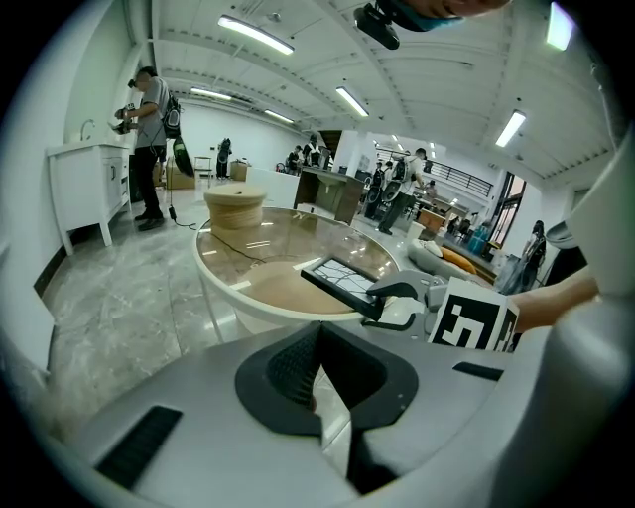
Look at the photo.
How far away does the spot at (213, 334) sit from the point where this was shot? roughly 52.4 cm
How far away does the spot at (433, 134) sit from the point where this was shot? roughly 283.9 cm
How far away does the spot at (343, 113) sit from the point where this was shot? roughly 349.4 cm
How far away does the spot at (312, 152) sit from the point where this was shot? roughly 327.1 cm
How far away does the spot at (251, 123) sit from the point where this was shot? roughly 447.9 cm
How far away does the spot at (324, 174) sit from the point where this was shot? roughly 182.1 cm
